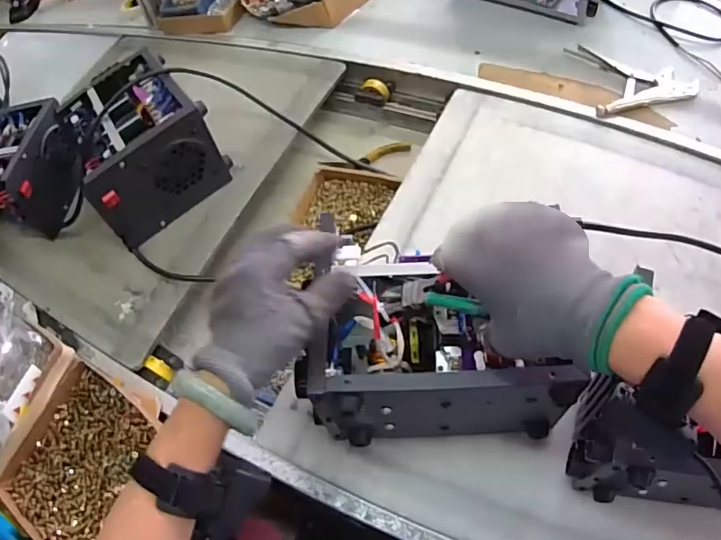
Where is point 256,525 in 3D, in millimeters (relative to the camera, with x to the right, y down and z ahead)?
(-183, 445, 876)

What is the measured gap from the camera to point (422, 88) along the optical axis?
860mm

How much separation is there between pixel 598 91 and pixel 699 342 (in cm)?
60.8

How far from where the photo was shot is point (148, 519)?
33.1cm

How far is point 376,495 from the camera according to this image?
1.754ft

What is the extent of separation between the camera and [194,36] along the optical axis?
1.04 metres

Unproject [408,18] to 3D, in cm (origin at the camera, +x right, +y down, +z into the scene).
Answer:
(8.8, -47.2, 95.4)

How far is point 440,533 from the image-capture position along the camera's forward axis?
19.63 inches

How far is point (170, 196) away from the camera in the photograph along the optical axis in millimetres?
748

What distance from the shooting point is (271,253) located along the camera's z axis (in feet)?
1.37

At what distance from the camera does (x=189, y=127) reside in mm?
689

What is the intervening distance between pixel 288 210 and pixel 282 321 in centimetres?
44.2

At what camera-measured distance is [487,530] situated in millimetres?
492

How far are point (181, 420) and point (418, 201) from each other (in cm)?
45.2

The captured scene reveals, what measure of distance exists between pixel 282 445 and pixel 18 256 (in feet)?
1.91

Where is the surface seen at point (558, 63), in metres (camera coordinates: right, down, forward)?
(0.324, -0.342, 0.820)
